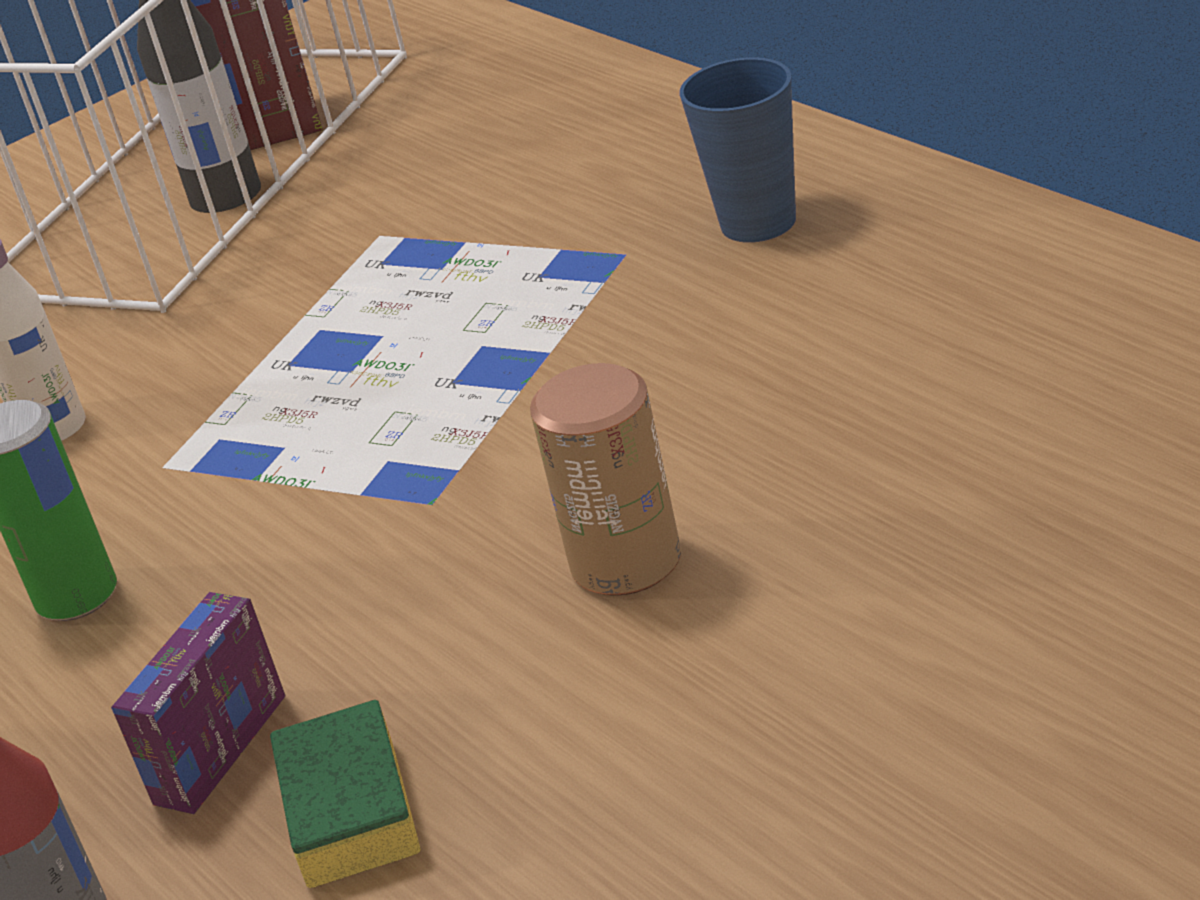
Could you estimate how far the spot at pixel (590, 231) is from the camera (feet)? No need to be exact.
5 ft

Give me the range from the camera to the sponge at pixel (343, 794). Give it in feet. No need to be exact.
4 ft

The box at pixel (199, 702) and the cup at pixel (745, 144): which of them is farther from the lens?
the cup

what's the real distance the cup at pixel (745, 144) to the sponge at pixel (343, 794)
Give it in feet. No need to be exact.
2 ft

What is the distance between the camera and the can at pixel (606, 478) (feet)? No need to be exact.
4 ft

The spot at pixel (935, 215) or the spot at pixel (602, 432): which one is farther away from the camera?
the spot at pixel (935, 215)

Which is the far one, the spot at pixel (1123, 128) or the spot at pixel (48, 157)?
the spot at pixel (1123, 128)

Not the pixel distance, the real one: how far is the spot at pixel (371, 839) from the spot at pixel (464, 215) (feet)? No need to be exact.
2 ft

